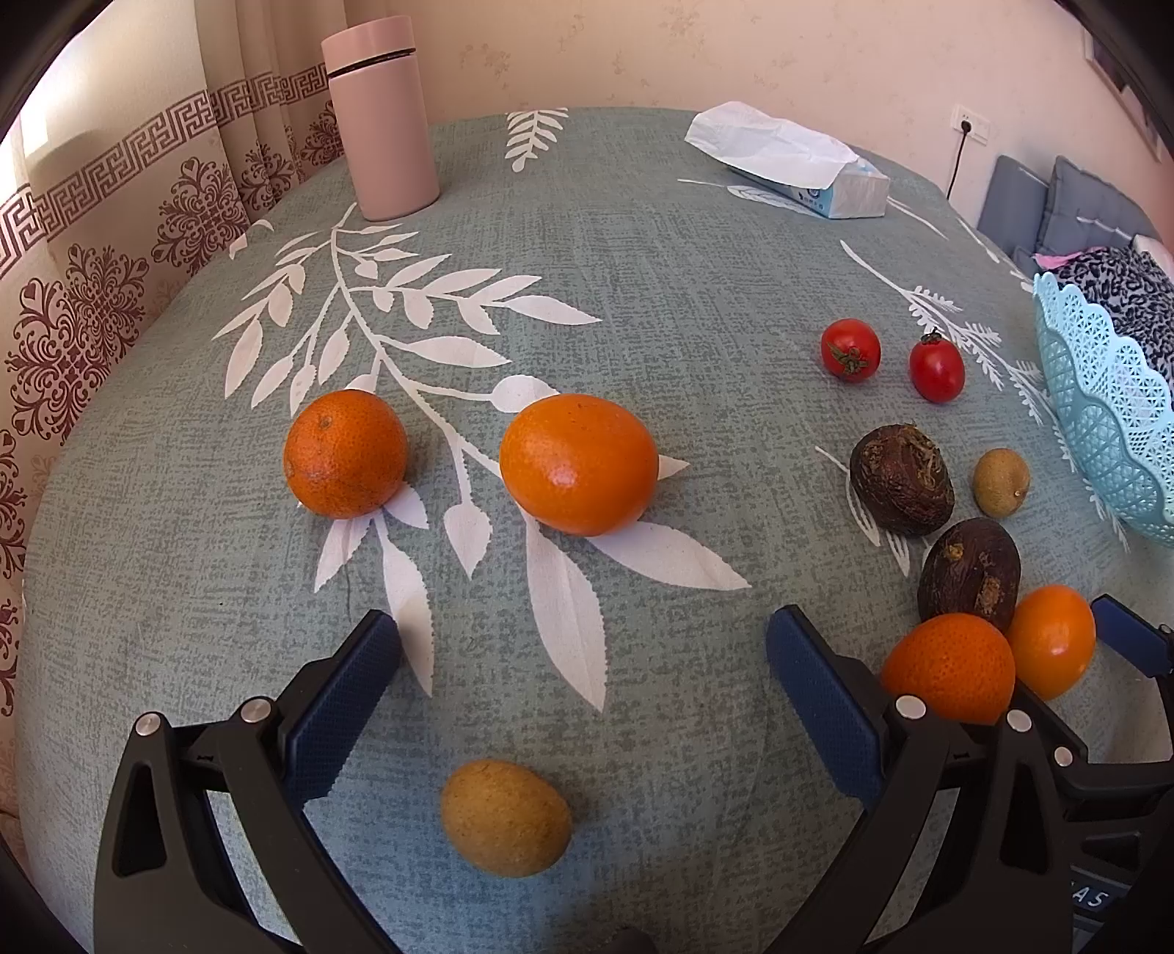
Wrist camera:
Q: When painting this scene from back to front, would the tan oval fruit at (503, 816) be painted after the orange at (580, 461)?
A: Yes
Q: In a nearest-first ordering of the tan oval fruit at (503, 816) and the orange at (580, 461) by distance from the camera, would placing the orange at (580, 461) first be correct or wrong?
A: Wrong
